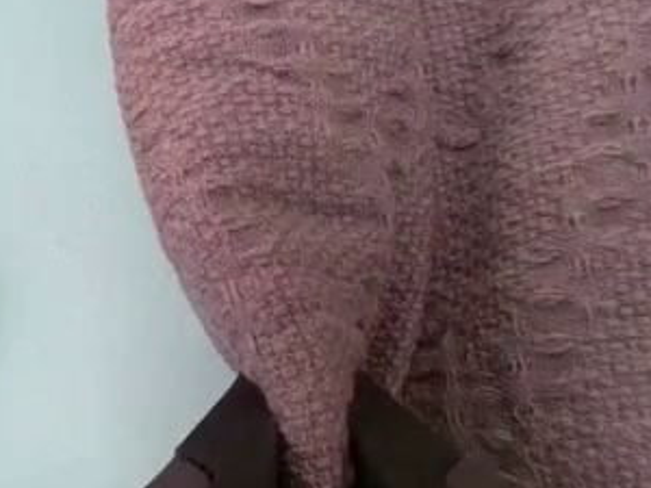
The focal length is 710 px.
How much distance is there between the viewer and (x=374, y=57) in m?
0.123

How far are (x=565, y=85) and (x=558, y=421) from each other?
0.062 metres

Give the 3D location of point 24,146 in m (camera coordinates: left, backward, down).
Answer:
(0.076, -0.169, -0.025)

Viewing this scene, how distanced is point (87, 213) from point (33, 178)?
2.0cm

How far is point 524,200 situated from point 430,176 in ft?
0.059

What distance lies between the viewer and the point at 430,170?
133 millimetres

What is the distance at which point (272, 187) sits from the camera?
0.106 meters

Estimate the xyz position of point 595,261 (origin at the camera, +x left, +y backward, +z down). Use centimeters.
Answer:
(-4.6, -13.0, 0.3)

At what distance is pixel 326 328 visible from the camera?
98mm

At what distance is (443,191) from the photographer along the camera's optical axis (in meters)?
0.141

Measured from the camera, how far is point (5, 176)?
0.169 m

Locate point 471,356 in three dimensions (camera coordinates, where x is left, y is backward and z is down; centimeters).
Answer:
(-2.6, -13.2, 2.1)

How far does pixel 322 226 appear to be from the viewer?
0.108 m

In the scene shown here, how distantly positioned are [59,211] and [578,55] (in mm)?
115

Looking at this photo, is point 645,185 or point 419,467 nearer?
point 419,467

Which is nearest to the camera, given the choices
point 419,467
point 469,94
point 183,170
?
point 419,467

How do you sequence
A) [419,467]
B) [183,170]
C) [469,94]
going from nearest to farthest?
[419,467]
[183,170]
[469,94]

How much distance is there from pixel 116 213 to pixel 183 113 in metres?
0.057

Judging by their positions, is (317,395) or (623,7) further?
(623,7)

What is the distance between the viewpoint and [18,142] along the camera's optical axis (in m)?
0.170

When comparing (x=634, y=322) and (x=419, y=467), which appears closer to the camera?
(x=419, y=467)

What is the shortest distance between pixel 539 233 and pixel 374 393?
0.182 feet

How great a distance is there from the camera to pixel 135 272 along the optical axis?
0.153m
